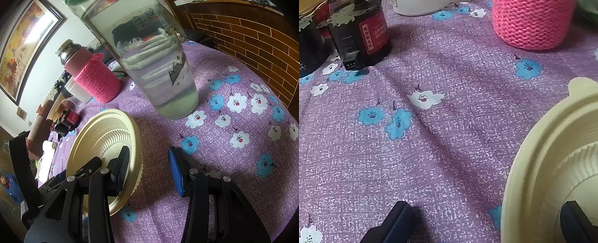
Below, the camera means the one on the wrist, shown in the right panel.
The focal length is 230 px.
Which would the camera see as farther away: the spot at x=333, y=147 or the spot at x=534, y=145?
The spot at x=333, y=147.
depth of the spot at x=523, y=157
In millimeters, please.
85 mm.
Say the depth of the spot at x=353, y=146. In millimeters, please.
150 mm.
